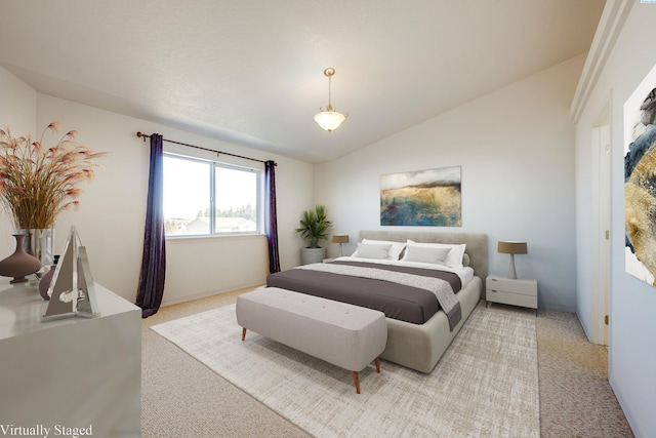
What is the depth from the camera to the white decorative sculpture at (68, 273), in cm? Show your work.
Edge pixels: (72, 226), (77, 316)
Physical size across the view ≈ 31.6 cm
Size in the image = sqrt((77 - 72)^2 + (316 - 226)^2) = 90 px
Focal length ≈ 270 px
Depth = focal length * physical size / size in the image = 270 * 31.6 / 90 = 94.8 cm
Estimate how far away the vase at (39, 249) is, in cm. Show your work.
Edge pixels: (42, 228), (42, 267)
Physical size across the view ≈ 20.5 cm
Size in the image = 267 - 228 = 39 px
Depth = focal length * physical size / size in the image = 270 * 20.5 / 39 = 141.9 cm
